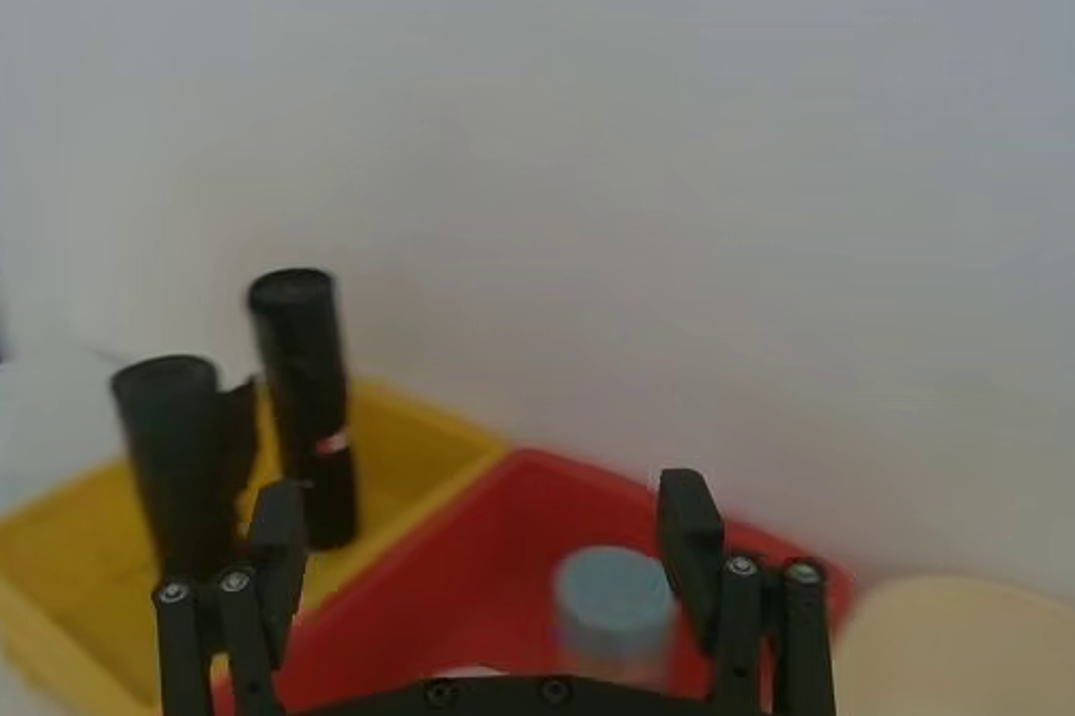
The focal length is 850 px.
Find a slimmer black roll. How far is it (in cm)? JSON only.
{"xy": [295, 392], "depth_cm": 44.4}
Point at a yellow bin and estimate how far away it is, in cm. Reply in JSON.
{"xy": [44, 557], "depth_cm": 44.1}
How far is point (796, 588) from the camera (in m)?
0.14
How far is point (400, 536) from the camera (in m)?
0.40
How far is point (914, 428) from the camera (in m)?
0.35
